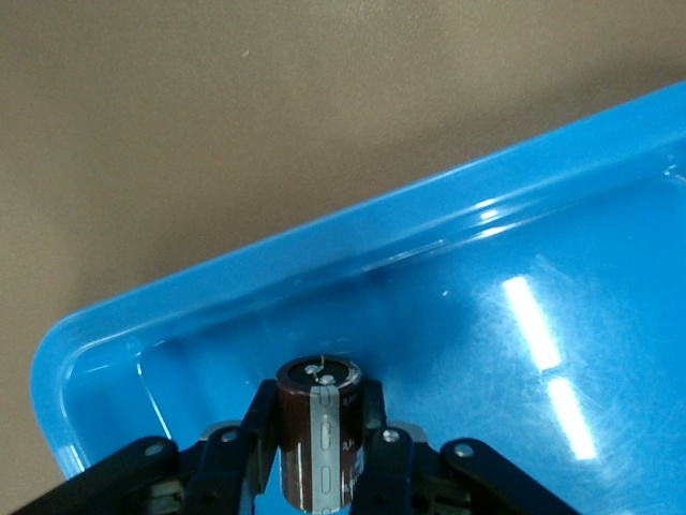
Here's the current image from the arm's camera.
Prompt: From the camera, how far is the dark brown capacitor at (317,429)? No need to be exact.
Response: 0.13 meters

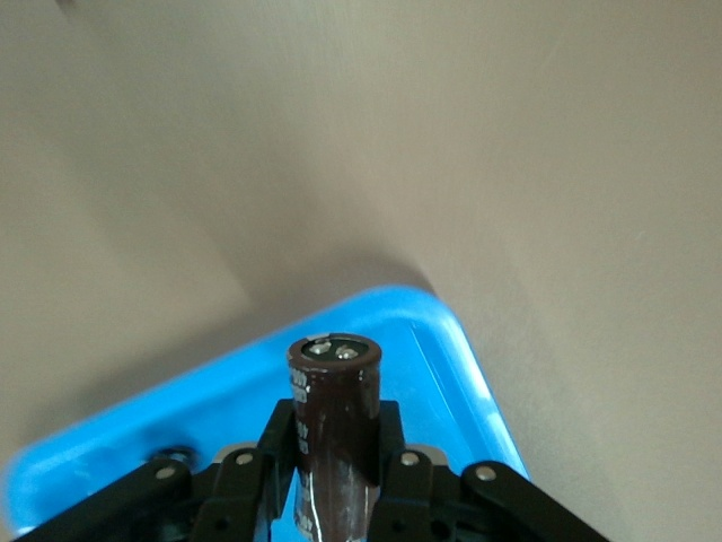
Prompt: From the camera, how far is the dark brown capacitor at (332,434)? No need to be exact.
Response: 0.13 meters

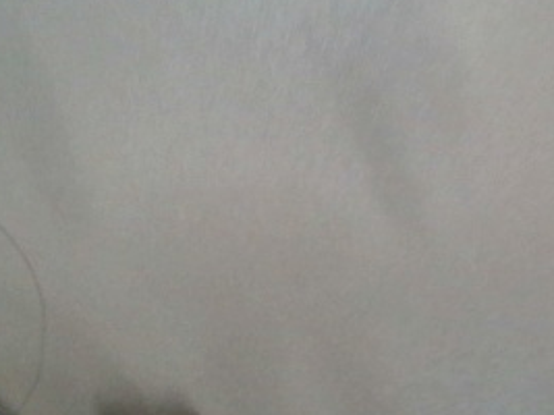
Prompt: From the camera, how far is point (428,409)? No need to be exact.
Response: 0.24 meters

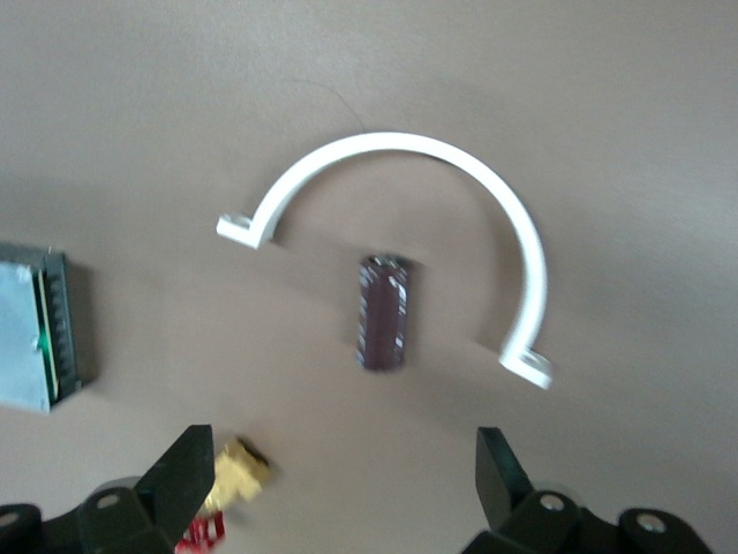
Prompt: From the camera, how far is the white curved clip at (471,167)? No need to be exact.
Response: 0.22 meters

